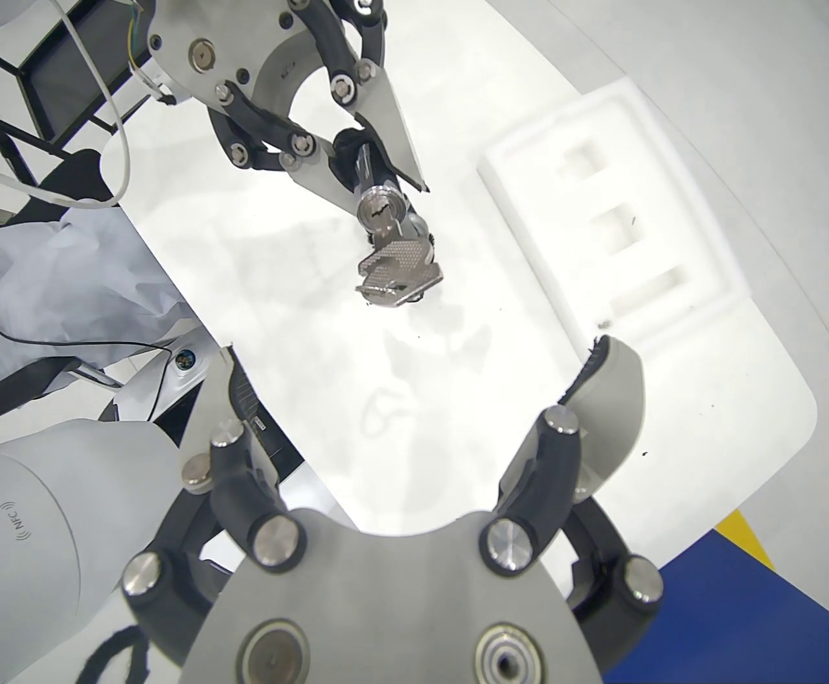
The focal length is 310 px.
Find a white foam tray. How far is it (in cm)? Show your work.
Pixel: (625, 248)
Edges: (534, 268), (694, 181)
Apparent span = sqrt((694 - 534)^2 + (268 - 181)^2) = 182 px
Actual span ≈ 21.9 cm
Distance = focal length * actual span / apparent span = 310 * 21.9 / 182 = 37.3 cm
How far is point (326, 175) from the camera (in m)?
0.139
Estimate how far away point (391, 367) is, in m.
0.420
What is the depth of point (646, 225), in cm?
35.5
